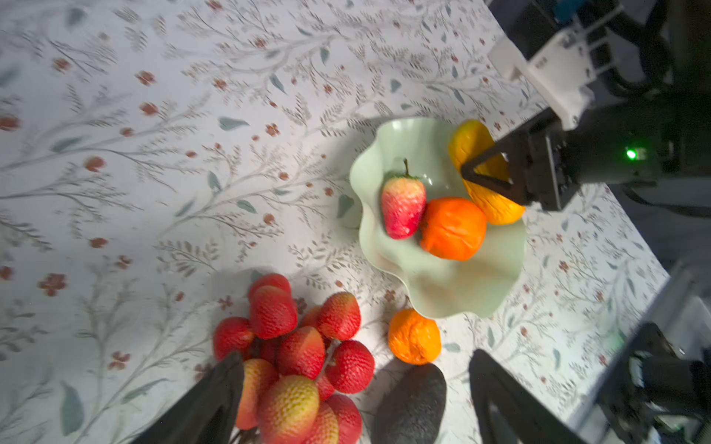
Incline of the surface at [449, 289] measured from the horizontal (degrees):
61 deg
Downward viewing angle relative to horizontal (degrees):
63 deg
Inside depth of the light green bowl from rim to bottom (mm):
58 mm
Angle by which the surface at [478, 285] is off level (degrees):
61 deg
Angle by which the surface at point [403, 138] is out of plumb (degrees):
39 deg
